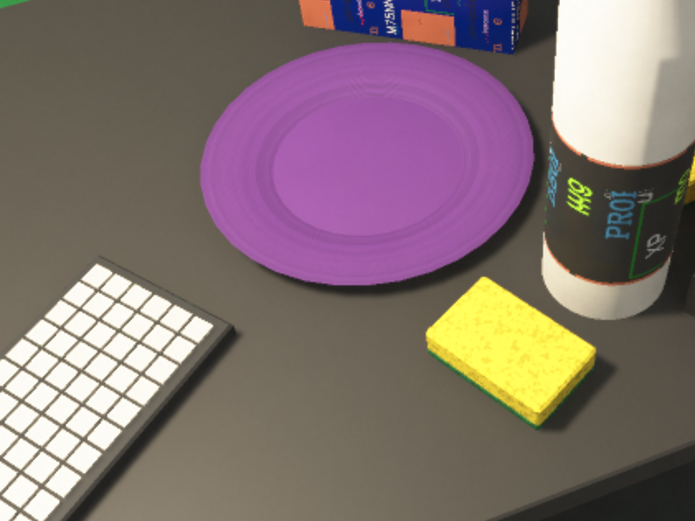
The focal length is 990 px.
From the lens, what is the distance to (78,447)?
0.648 meters

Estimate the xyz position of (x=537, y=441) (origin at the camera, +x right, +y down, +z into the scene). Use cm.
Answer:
(12.2, 11.6, 62.5)

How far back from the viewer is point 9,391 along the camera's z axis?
0.681 metres

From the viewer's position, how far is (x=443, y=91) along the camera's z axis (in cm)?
82.2

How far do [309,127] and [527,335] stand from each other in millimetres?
281

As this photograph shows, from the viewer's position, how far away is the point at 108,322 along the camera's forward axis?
704 millimetres

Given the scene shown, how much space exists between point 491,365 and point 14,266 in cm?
37.8

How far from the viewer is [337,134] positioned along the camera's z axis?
81.3 centimetres

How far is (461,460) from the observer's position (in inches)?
24.53

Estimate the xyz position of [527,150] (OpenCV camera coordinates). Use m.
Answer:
(0.140, -0.085, 0.762)

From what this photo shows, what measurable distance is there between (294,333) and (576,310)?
0.653 feet

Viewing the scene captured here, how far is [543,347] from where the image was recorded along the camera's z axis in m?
0.637

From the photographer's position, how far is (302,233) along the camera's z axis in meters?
0.746

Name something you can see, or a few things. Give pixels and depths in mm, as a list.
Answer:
- bottle [628, 106]: 521 mm
- sponge [510, 352]: 638 mm
